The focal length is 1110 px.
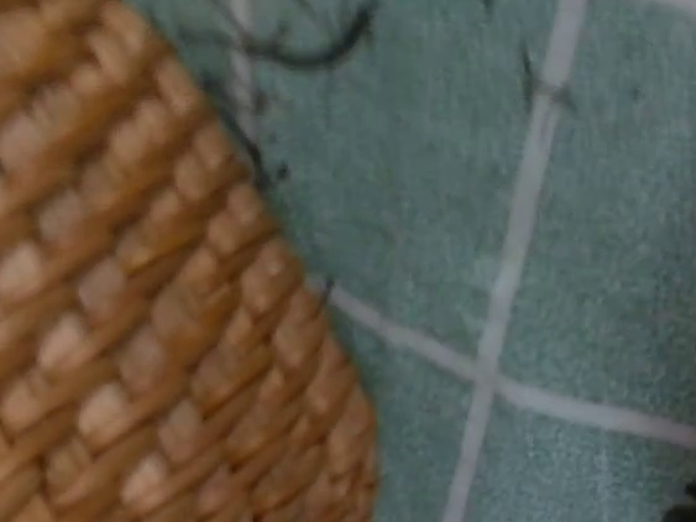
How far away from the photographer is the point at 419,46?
0.120 metres

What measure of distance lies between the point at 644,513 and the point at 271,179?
60mm

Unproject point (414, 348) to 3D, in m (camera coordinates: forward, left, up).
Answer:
(0.134, -0.008, -0.011)

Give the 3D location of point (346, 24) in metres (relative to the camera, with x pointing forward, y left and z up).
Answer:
(0.124, 0.000, 0.026)

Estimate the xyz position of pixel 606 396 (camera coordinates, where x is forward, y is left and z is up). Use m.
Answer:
(0.124, -0.029, -0.015)

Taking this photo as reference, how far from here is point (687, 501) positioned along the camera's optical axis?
0.403 ft

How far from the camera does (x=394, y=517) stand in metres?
0.145

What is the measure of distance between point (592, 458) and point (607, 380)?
0.035 feet

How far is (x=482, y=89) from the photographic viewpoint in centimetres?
11.8

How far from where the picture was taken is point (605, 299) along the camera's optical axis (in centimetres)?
12.0

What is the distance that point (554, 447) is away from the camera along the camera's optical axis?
12.9 centimetres

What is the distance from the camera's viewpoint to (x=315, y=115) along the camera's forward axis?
0.130 meters

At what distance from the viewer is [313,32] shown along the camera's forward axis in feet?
0.414

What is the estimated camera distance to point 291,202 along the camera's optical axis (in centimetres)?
13.7

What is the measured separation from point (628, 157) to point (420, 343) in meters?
0.036

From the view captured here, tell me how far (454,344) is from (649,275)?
2.6 centimetres

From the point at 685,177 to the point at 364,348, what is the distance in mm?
47
